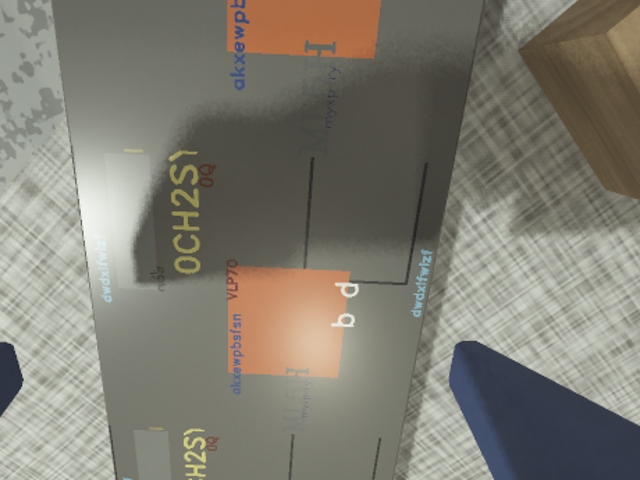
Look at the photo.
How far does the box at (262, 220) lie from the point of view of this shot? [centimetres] 11.0 cm
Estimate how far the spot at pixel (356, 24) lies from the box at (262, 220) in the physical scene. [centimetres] 5.1 cm
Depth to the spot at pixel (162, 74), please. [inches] 3.8 in
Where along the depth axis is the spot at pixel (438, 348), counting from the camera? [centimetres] 15.6 cm
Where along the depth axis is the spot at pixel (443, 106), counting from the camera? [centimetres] 10.4 cm
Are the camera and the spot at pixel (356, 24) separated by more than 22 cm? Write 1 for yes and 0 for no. 0
